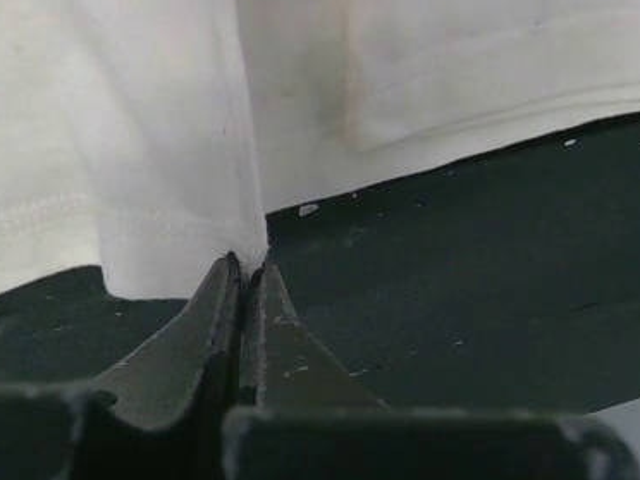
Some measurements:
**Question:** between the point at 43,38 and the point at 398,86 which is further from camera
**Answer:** the point at 398,86

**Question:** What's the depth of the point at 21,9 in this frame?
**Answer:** 13.7 centimeters

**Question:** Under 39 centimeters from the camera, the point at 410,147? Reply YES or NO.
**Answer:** YES

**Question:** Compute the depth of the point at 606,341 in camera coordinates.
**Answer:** 24.3 centimeters

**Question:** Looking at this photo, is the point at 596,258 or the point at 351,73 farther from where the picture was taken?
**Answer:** the point at 596,258

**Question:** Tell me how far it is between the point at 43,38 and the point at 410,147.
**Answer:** 9.4 centimeters

